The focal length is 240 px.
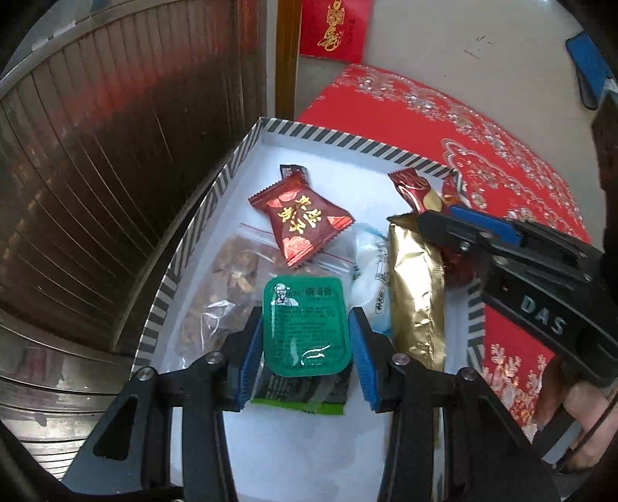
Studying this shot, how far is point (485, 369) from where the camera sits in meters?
0.151

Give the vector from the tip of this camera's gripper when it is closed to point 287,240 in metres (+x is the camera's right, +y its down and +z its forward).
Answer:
(-0.013, -0.044, 0.030)

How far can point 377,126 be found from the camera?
0.298 m

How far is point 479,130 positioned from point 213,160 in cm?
61.8

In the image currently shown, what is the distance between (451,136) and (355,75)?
254mm

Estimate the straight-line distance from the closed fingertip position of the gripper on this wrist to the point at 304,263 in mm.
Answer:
39

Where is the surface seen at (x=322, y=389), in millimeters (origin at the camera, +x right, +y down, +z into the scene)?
(10, 79, 124)

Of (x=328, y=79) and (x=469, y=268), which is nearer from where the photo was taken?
(x=469, y=268)

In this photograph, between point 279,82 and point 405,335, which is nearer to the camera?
point 405,335

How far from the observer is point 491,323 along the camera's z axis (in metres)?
0.173

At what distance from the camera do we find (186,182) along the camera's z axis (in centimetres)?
42.1

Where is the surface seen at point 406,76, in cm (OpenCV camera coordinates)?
(26.9, -48.2, 46.3)

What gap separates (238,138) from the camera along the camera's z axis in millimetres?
543

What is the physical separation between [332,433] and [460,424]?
0.109 metres

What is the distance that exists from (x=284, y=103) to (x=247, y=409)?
2.440 ft

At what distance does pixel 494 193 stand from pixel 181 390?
0.407m

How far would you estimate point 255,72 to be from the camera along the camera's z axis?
45.7cm

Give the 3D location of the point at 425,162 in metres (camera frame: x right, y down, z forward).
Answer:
(0.124, -0.097, 0.213)

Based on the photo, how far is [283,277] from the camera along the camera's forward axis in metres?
0.123

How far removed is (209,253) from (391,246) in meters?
0.133

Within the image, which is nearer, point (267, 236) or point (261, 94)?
point (267, 236)

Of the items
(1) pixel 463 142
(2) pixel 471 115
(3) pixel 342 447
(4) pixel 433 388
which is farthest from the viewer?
(2) pixel 471 115

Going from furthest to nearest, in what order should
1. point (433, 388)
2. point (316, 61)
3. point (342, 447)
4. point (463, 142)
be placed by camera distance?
point (316, 61), point (463, 142), point (342, 447), point (433, 388)

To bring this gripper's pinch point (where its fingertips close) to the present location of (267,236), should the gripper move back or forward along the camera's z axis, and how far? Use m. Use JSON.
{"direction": "forward", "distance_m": 0.056}

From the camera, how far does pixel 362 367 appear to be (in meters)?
0.084

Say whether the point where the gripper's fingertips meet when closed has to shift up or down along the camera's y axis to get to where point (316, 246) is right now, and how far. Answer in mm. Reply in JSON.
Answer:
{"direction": "up", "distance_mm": 40}

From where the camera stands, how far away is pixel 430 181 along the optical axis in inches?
9.00
